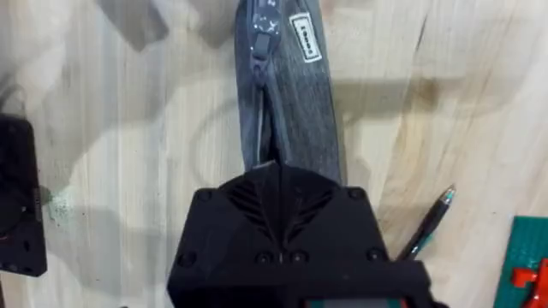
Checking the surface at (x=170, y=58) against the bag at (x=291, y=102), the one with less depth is the bag at (x=291, y=102).
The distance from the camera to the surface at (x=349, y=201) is 5.6 inches.
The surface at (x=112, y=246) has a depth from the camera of 14.7 inches.
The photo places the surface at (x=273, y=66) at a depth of 8.0 inches.
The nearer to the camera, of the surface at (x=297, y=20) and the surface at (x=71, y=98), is the surface at (x=297, y=20).
